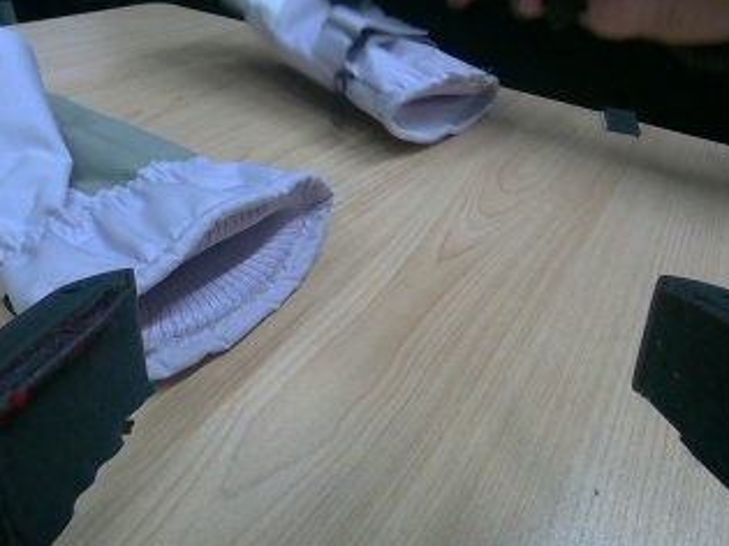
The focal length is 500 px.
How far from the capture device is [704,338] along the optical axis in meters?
0.078

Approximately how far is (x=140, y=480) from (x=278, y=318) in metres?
0.070

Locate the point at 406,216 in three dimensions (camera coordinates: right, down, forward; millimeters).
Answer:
(20, -27, 243)

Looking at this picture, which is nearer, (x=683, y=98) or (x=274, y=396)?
(x=274, y=396)

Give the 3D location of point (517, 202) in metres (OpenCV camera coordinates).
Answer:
(0.078, -0.036, 0.263)

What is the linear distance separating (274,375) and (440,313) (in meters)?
0.068

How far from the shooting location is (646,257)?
23.2 centimetres

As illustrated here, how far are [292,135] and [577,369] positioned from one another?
0.689ft

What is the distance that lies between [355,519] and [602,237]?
0.182m

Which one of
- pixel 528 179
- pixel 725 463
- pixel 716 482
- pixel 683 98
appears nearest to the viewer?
pixel 725 463

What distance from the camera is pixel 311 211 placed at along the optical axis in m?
0.201

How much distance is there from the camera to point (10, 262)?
15.0 cm

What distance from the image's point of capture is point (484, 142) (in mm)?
318

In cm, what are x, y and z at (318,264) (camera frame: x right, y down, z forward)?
(-1.9, -0.3, 20.7)

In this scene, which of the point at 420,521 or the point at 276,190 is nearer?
the point at 420,521

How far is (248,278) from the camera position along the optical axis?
179mm

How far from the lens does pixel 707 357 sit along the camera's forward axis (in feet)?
0.254

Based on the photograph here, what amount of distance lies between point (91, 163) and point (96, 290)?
16.4 cm

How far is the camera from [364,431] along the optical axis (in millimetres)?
147

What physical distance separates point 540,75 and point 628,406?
319 mm

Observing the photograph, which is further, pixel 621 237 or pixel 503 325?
pixel 621 237

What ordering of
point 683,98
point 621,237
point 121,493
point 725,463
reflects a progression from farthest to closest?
point 683,98 → point 621,237 → point 121,493 → point 725,463

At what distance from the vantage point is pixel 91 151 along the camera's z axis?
0.699ft
